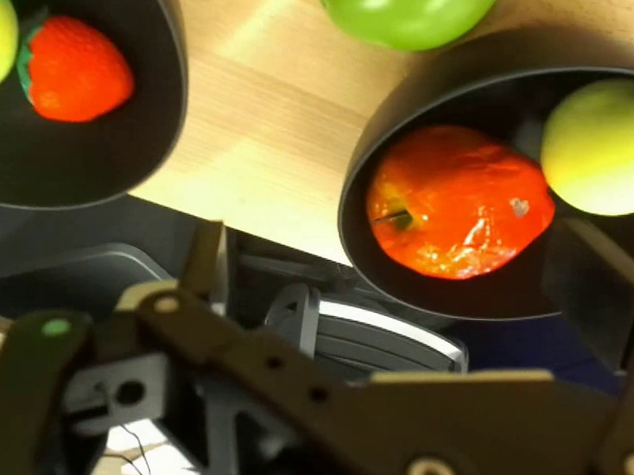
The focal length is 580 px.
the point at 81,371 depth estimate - 0.097 meters
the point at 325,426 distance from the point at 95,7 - 0.252 meters
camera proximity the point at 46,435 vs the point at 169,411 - the point at 46,435
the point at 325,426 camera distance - 0.077 meters
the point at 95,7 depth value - 0.264 meters
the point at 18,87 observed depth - 0.291 meters
